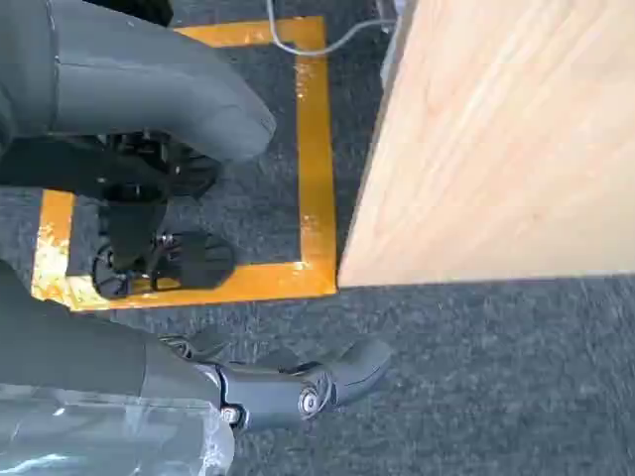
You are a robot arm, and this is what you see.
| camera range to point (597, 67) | 274 mm. |
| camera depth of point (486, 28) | 234 mm. |
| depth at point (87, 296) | 774 mm. |
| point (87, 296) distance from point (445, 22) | 774 mm. |
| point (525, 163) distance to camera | 387 mm. |
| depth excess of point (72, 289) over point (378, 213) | 312 mm. |
